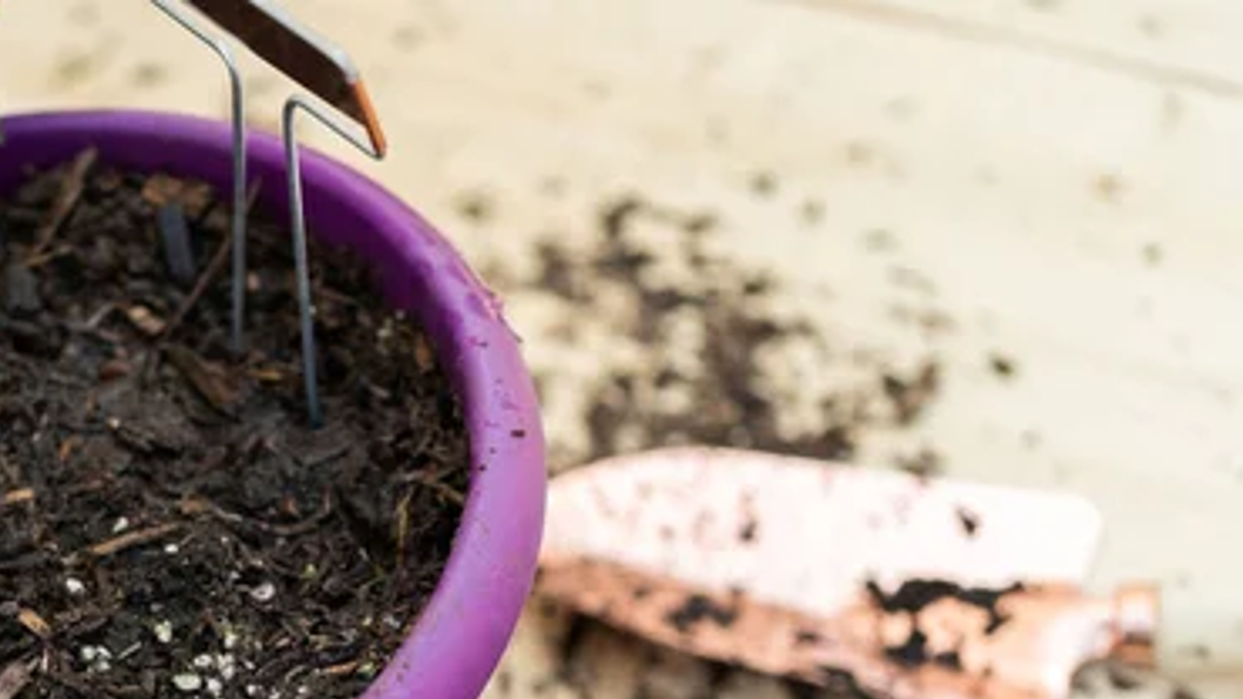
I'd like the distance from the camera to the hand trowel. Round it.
approximately 78 cm
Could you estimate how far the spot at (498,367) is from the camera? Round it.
approximately 65 cm
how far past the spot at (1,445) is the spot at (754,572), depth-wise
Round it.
approximately 11 cm
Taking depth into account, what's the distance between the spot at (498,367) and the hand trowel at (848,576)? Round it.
approximately 17 cm
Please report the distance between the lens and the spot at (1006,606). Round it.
approximately 78 cm
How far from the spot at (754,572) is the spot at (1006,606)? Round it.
approximately 6 cm
